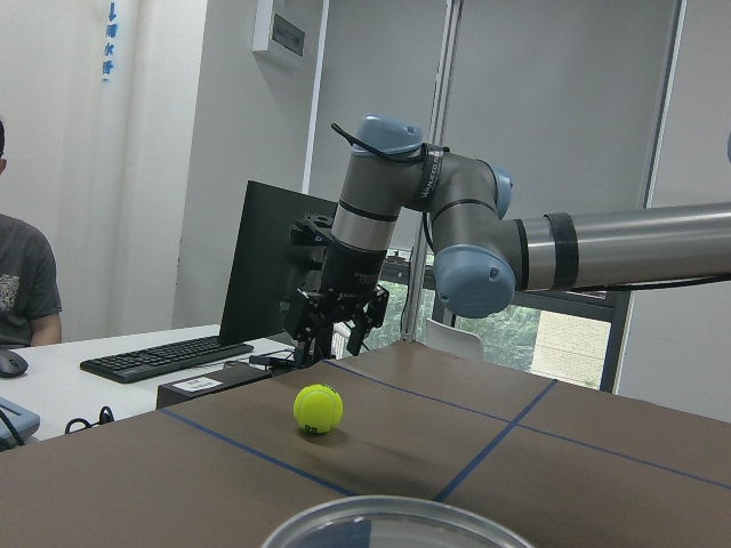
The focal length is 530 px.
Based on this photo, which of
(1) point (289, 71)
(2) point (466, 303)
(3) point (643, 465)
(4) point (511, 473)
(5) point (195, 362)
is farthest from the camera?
(1) point (289, 71)

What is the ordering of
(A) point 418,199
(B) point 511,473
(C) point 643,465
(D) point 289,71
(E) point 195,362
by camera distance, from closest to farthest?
1. (A) point 418,199
2. (B) point 511,473
3. (C) point 643,465
4. (E) point 195,362
5. (D) point 289,71

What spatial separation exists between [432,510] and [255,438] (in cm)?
24.9

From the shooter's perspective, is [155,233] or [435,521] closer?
[435,521]

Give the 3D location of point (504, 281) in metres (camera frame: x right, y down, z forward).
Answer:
(0.137, 0.005, 0.524)

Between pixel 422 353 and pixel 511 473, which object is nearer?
pixel 511 473

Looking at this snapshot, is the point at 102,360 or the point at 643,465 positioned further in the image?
the point at 102,360

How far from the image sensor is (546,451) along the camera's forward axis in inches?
30.71

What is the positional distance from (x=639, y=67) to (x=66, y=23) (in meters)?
2.407

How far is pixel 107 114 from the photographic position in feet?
7.371

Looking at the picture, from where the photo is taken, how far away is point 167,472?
57.5 cm

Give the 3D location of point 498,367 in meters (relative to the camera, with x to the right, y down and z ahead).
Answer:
(0.314, 0.215, 1.253)

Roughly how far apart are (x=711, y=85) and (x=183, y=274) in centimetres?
225.0

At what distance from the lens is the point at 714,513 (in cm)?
65.3

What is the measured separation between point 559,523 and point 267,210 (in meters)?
0.729

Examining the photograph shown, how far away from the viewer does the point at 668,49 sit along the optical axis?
214.9 centimetres

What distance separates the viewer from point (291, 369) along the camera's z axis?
1197 mm

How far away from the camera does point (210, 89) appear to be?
2.210 meters

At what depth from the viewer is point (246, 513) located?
517 mm

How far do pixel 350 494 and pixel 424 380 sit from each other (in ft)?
1.643

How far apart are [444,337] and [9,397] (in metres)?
1.503

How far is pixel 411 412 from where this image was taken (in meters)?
0.865

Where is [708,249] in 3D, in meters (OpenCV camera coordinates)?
(0.332, -0.026, 0.511)
